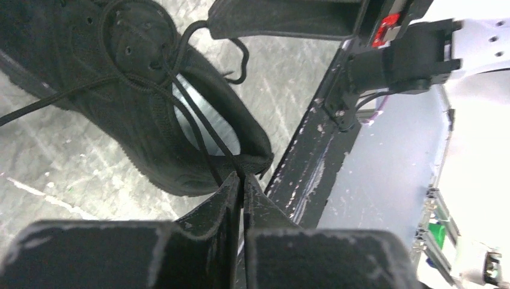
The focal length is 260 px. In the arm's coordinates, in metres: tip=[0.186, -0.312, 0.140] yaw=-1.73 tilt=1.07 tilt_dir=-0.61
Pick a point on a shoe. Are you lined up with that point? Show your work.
Shoe: pixel (98, 55)
Where the gripper would land if lowered straight down: (207, 171)
Gap right in the image ≈ -0.068 m
Gap up in the image ≈ 0.069 m
Image right, in the arm's axes = (cos(yaw), sin(yaw)) = (cos(-1.73), sin(-1.73)) = (-0.159, -0.987)
Image up, in the arm's axes = (-sin(yaw), cos(yaw)) = (0.987, -0.159)
Move = gap right × image right + gap up × image up = -0.068 × (-0.159, -0.987) + 0.069 × (0.987, -0.159) = (0.079, 0.056) m
Goal = tip + move = (0.186, -0.312) + (0.079, 0.056) = (0.265, -0.256) m
Length of the move = √(0.079² + 0.056²) = 0.097 m
Lined up (within 0.02 m)? 0.097 ≥ 0.02, so no
